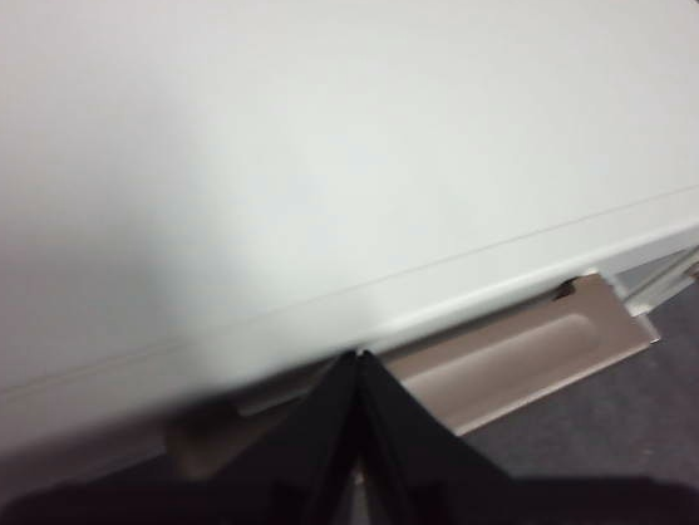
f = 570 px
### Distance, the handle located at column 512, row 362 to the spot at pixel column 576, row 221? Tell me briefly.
About 4.8 cm apart.

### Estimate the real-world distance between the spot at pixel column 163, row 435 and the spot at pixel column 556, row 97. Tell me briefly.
16.6 cm

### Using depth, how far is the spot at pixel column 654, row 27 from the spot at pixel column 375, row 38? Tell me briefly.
Close to 13.4 cm.

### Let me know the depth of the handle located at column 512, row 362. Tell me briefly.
Roughly 15.4 cm.

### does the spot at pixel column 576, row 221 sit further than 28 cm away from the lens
no

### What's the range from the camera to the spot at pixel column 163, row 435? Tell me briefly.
Roughly 12.8 cm.

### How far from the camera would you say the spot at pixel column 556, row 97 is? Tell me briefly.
It's roughly 20.0 cm from the lens.

